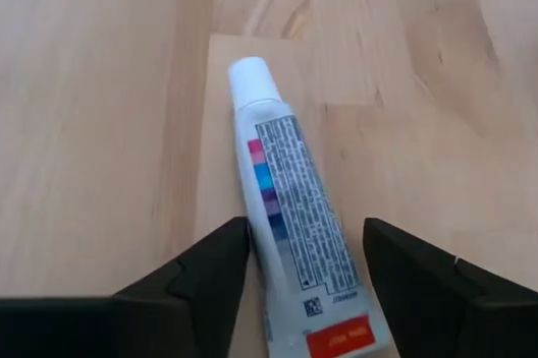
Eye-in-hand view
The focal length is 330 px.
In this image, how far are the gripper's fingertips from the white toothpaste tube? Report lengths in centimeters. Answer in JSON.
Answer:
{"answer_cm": 3}
